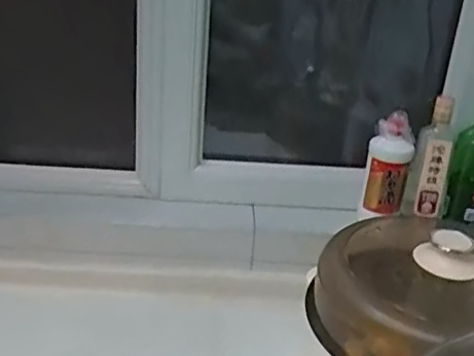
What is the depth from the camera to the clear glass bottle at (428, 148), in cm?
100.1
